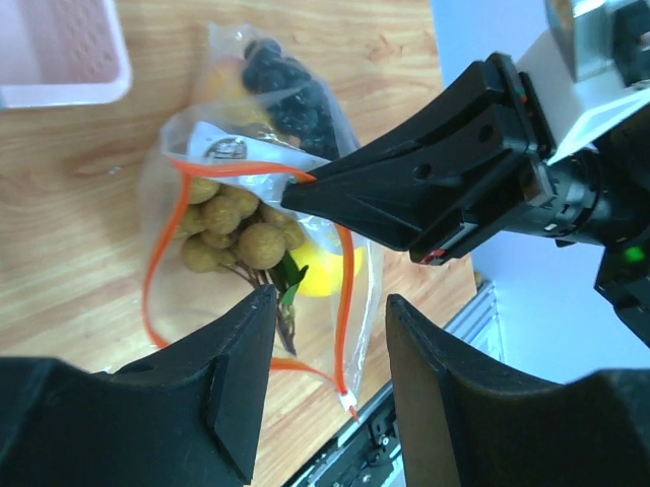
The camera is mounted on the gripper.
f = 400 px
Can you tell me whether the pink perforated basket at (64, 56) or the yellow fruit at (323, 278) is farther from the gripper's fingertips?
the pink perforated basket
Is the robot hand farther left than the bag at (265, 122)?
no
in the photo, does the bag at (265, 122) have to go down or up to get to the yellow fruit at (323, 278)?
down
